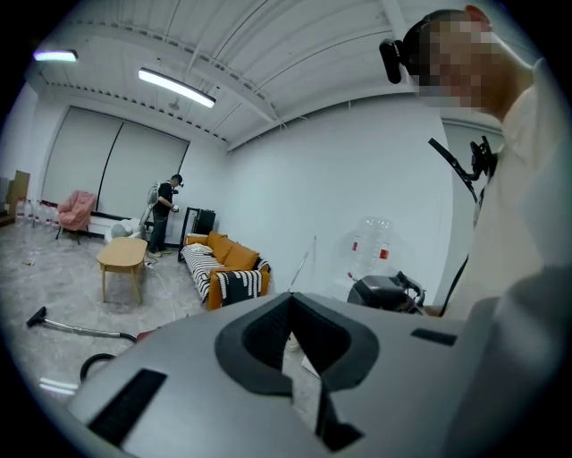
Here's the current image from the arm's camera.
[INFO] depth of pixel 350,141: 121 cm
[INFO] depth of pixel 249,221: 208 cm
[INFO] depth of pixel 198,227: 248 cm
[INFO] depth of pixel 165,192: 185 cm
